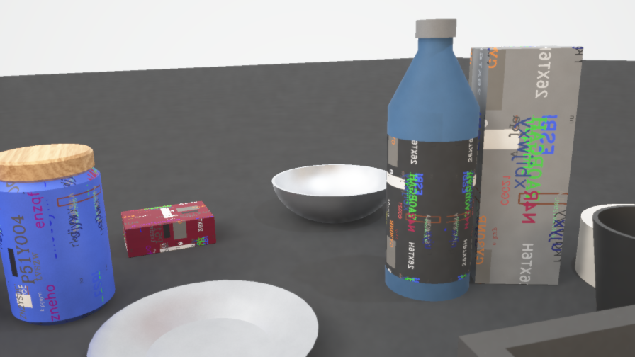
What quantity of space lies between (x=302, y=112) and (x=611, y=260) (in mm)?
1236

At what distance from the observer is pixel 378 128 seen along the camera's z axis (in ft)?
3.996

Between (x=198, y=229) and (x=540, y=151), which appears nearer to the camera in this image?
(x=540, y=151)

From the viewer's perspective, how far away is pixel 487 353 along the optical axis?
0.697ft

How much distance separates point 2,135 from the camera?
122.1 cm

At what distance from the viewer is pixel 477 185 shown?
1.403 ft

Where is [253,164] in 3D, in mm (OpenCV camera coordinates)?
(-109, -23, 881)

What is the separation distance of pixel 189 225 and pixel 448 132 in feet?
0.911

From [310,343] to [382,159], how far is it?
23.79 inches

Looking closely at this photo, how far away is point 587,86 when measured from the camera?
6.994 feet

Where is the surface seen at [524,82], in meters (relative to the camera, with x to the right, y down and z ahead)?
(0.156, -0.072, 0.392)

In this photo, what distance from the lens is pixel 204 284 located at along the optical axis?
404mm

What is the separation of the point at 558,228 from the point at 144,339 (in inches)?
12.79

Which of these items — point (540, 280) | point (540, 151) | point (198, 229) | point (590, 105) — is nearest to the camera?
point (540, 151)

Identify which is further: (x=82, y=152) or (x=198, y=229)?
(x=198, y=229)

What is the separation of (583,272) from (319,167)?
0.336 metres

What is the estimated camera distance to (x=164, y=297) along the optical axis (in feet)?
1.272

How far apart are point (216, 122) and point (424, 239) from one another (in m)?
1.047

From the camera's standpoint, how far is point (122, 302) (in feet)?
1.366

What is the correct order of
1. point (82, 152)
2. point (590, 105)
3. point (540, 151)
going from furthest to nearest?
point (590, 105) > point (540, 151) > point (82, 152)

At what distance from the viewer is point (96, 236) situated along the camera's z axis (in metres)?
0.389

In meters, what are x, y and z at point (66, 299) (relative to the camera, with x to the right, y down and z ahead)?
(-0.183, 0.088, 0.378)
